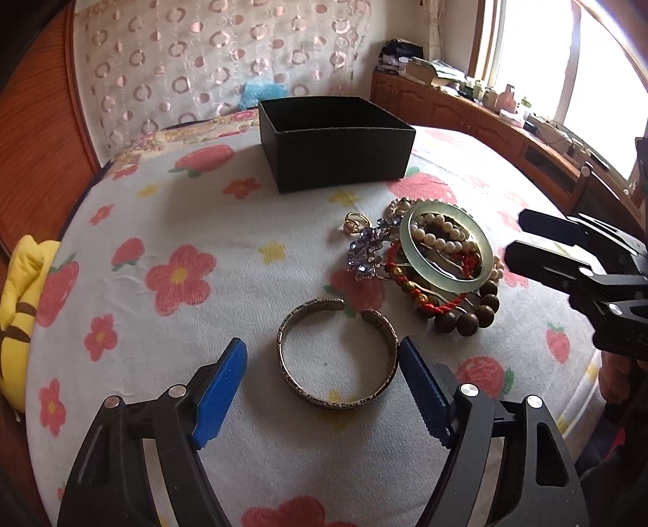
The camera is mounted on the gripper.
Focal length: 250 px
Q: Give the depth of point 330,244 relative to the camera.
A) 17cm B) 34cm C) 67cm
A: A) 17cm
Q: Distance between point 440,257 and point 520,388 please
A) 11cm B) 5cm C) 22cm D) 47cm
A: A) 11cm
Q: what is distance of point 399,328 to the camera
A) 22cm B) 35cm C) 8cm D) 14cm
A: D) 14cm
